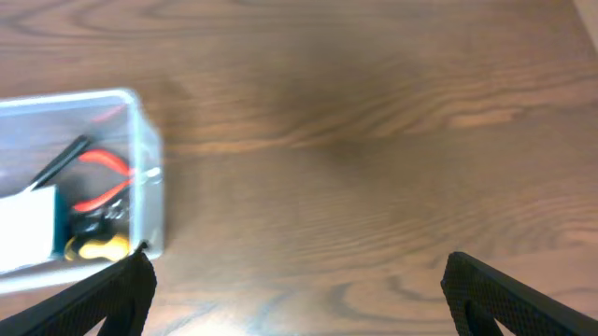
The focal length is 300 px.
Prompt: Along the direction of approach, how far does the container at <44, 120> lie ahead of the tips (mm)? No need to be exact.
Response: about 257 mm

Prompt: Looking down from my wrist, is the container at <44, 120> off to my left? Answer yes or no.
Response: yes

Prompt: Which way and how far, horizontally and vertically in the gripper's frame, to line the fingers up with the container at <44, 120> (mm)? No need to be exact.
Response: 287 mm left and 23 mm down

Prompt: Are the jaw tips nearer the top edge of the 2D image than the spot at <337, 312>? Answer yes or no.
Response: yes

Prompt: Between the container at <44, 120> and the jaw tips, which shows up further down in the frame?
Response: the jaw tips

